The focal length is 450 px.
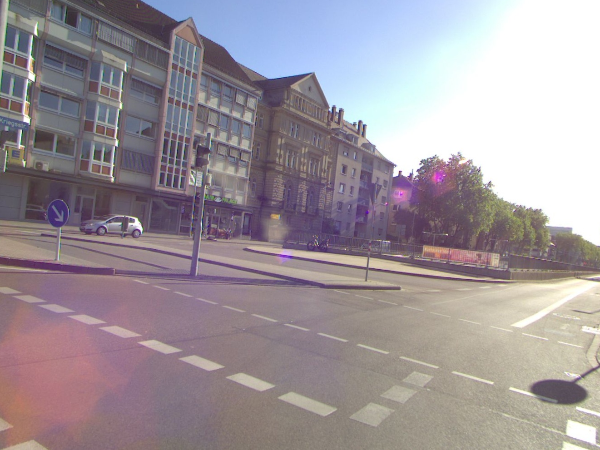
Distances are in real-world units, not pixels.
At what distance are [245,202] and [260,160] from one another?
6.77 metres

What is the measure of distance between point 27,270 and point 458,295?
42.6 feet

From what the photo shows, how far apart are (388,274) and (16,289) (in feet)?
54.5

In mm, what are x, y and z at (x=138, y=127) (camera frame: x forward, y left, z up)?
(43455, 15144, 8799)

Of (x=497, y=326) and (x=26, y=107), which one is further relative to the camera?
(x=26, y=107)

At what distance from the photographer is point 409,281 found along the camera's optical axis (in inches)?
746

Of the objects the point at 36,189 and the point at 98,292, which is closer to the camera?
the point at 98,292

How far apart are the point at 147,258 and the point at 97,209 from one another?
30.9 metres

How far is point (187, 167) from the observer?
43.8m

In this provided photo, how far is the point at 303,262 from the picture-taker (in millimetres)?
23475

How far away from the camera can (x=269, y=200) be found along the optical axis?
55.0 meters

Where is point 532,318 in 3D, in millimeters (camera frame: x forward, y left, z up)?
(12389, -6640, -2563)

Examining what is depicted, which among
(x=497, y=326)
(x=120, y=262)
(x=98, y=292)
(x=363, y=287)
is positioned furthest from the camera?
(x=363, y=287)

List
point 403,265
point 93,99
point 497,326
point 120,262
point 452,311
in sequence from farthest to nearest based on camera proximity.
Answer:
point 93,99 > point 403,265 > point 120,262 > point 452,311 > point 497,326

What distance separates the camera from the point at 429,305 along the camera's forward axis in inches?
478

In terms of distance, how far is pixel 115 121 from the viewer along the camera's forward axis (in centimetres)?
3794

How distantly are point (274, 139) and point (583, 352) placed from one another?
49.8 m

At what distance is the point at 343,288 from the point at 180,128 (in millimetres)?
36077

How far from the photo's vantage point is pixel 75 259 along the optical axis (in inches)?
467

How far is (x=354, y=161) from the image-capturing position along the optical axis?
7227 cm

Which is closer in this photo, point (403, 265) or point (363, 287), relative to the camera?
point (363, 287)

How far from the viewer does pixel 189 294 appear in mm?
8969

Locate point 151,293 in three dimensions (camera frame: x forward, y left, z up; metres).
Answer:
(8.70, 2.81, -1.25)
